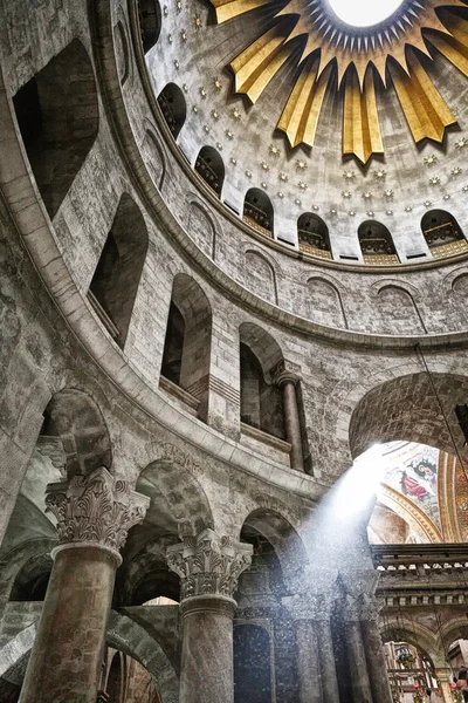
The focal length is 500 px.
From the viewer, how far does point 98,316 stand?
7.42m

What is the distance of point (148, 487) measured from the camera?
27.8ft

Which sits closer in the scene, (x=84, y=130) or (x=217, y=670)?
(x=217, y=670)

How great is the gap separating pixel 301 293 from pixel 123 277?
5.75 meters

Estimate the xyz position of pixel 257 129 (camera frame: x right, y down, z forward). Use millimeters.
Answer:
(777, -7183, 16250)

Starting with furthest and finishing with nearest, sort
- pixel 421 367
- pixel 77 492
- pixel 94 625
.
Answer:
pixel 421 367 > pixel 77 492 > pixel 94 625

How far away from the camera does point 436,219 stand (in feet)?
54.3

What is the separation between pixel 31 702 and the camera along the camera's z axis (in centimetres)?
482

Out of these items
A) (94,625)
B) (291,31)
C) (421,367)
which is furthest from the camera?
(291,31)

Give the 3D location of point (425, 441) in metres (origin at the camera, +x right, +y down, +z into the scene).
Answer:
(5.48, 2.57, 14.38)

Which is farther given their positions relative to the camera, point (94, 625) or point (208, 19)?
point (208, 19)

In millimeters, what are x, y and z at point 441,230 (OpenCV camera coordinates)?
(6728, -3923, 16250)

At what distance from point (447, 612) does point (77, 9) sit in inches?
590

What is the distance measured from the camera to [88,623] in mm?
5320

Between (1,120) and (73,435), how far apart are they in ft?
12.4

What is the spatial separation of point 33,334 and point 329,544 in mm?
6070

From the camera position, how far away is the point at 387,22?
1741 centimetres

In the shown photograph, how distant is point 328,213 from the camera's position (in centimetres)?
1652

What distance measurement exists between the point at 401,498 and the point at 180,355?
1668 cm

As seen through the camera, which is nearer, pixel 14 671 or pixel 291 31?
pixel 14 671

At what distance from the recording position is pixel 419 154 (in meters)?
17.2

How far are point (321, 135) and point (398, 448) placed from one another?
47.5ft

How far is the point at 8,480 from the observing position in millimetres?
4824
